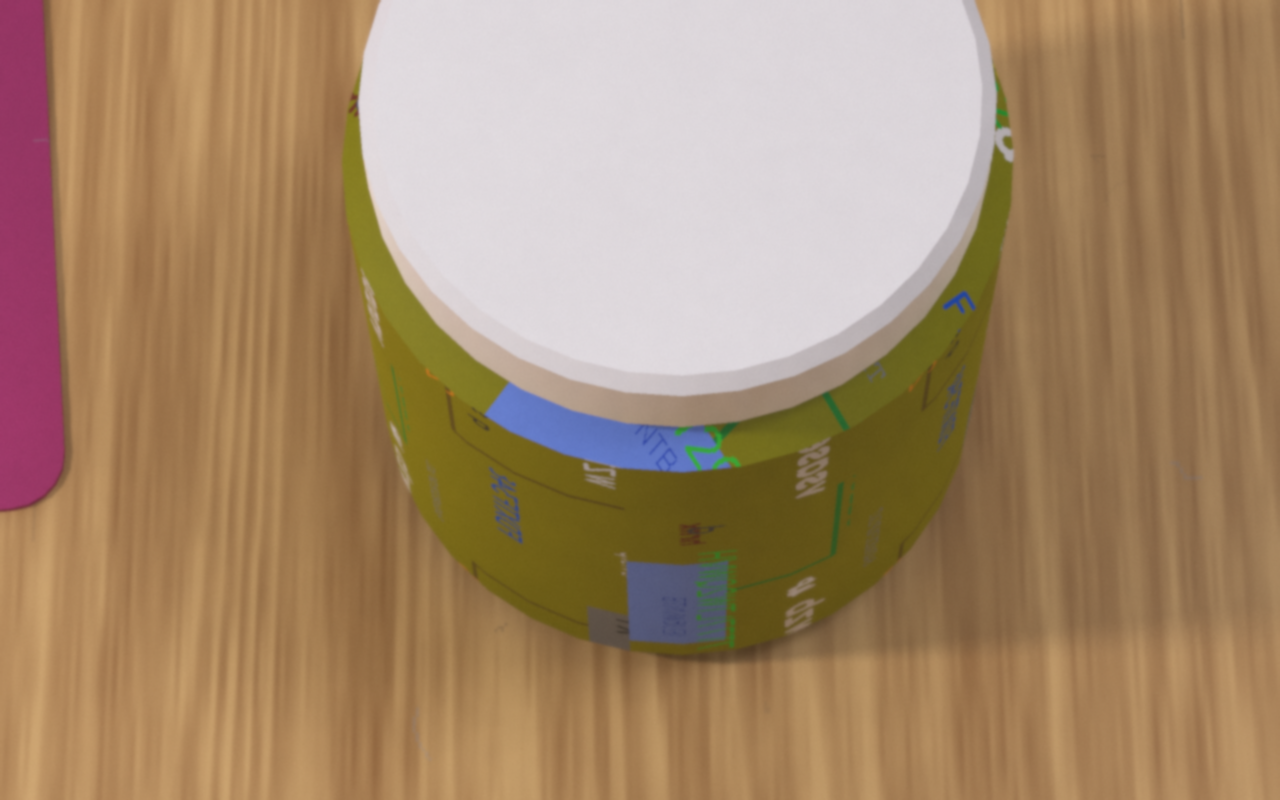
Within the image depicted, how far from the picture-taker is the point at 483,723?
0.591 metres

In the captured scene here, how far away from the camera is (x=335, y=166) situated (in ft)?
2.046

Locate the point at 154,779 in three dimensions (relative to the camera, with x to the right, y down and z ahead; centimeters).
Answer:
(-7.2, 5.6, 58.8)

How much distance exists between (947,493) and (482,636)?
0.074m

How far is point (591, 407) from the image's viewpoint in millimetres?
507

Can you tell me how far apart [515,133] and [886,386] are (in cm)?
5.8

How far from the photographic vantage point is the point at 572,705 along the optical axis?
0.592m

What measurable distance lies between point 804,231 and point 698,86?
24mm

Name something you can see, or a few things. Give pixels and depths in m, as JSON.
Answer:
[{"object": "jar", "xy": [677, 294], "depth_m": 0.502}]

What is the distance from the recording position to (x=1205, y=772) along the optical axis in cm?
58.7

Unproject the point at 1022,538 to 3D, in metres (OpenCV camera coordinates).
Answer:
(0.058, 0.021, 0.601)

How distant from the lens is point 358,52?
2.069 feet

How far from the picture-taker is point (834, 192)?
1.662ft

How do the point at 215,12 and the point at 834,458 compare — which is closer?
the point at 834,458

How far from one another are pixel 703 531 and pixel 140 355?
0.117m

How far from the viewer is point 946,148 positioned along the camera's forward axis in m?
0.508

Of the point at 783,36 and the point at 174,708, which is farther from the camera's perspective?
the point at 174,708
